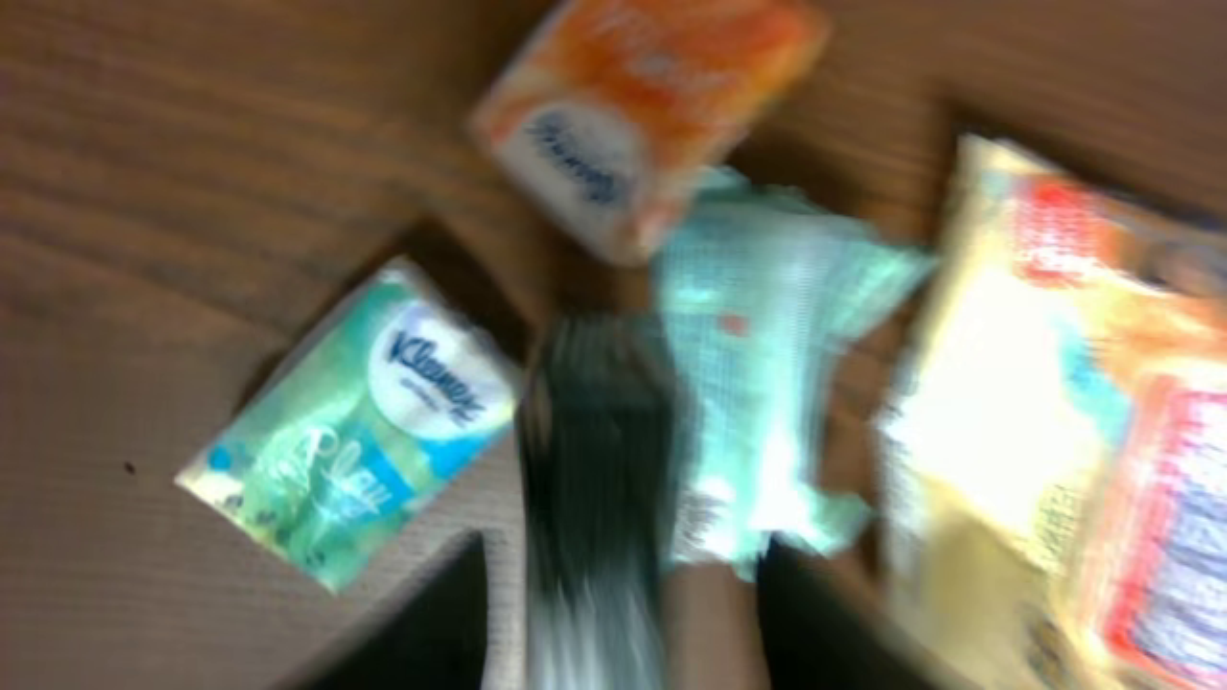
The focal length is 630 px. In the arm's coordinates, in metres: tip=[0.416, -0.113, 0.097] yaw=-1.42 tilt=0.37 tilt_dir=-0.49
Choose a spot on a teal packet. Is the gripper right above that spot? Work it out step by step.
Teal packet: at (380, 409)
Going straight down, the gripper lands at: (541, 404)
Error right in the picture ≈ -0.042 m
Error up in the picture ≈ 0.009 m
Picture right, in the arm's axes = (cos(yaw), sin(yaw)) = (cos(-1.42), sin(-1.42)) = (0.150, -0.989)
Picture up, in the arm's axes = (-sin(yaw), cos(yaw)) = (0.989, 0.150)
Move = error right × picture right + error up × picture up = -0.042 × (0.150, -0.989) + 0.009 × (0.989, 0.150) = (0.003, 0.043) m
New position = tip + move = (0.416, -0.113) + (0.003, 0.043) = (0.419, -0.070) m
Distance to move = √(0.003² + 0.043²) = 0.043 m
Lined up (within 0.02 m)? 0.043 ≥ 0.02, so no
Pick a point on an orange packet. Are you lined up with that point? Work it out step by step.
Orange packet: at (633, 92)
Going straight down, the gripper lands at: (541, 404)
Error right in the picture ≈ 0.018 m
Error up in the picture ≈ 0.084 m
Picture right, in the arm's axes = (cos(yaw), sin(yaw)) = (cos(-1.42), sin(-1.42)) = (0.150, -0.989)
Picture up, in the arm's axes = (-sin(yaw), cos(yaw)) = (0.989, 0.150)
Move = error right × picture right + error up × picture up = 0.018 × (0.150, -0.989) + 0.084 × (0.989, 0.150) = (0.086, -0.005) m
New position = tip + move = (0.416, -0.113) + (0.086, -0.005) = (0.502, -0.118) m
Distance to move = √(0.086² + (-0.005)²) = 0.086 m
Lined up (within 0.02 m)? 0.086 ≥ 0.02, so no
